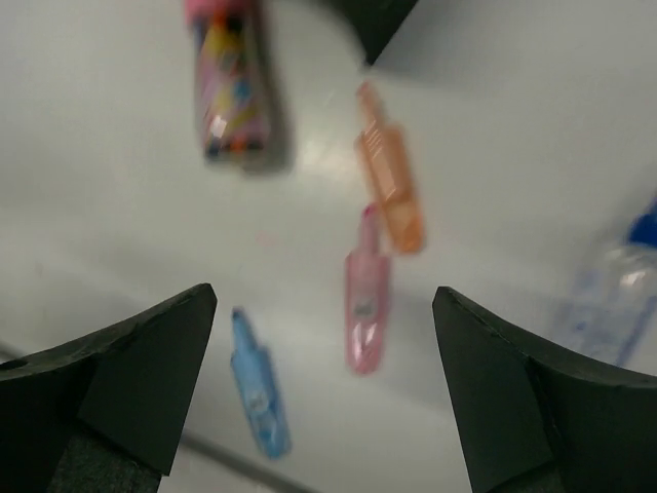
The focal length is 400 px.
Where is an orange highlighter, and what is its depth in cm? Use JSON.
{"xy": [380, 144], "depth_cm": 25.6}
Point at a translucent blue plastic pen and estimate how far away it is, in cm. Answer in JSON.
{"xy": [249, 362], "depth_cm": 29.1}
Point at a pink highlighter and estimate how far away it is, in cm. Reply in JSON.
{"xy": [368, 267], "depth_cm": 26.7}
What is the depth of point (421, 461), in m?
0.28
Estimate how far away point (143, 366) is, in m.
0.10
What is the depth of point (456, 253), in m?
0.26
